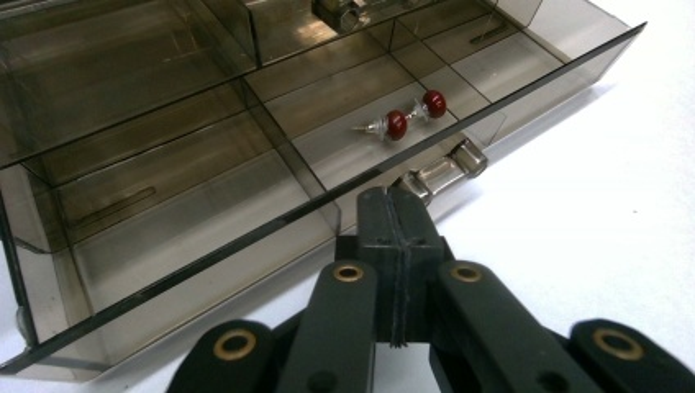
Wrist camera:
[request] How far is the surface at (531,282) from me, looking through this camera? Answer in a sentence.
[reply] Seen from the camera, the surface at (531,282) lies at a depth of 0.120 meters.
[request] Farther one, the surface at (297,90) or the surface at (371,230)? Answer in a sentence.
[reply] Of the surface at (297,90) and the surface at (371,230), the camera is farther from the surface at (297,90).
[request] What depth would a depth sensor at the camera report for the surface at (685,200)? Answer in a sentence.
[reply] The estimated depth of the surface at (685,200) from the camera is 0.143 meters.
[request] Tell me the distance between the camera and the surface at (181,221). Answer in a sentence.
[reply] The surface at (181,221) appears at a camera distance of 0.120 meters.
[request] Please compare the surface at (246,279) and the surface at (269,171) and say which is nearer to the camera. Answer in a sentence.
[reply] Between the surface at (246,279) and the surface at (269,171), the one that comes first in depth is the surface at (246,279).
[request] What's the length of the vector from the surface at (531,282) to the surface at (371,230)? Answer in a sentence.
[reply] A straight line from the surface at (531,282) to the surface at (371,230) would be 0.074 meters long.
